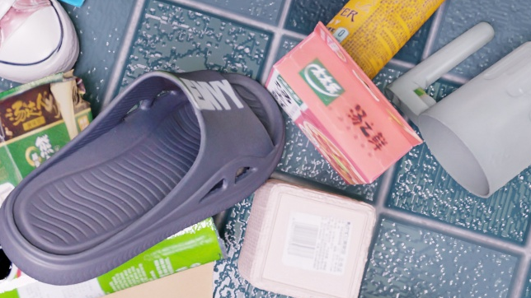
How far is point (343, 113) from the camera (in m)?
0.564
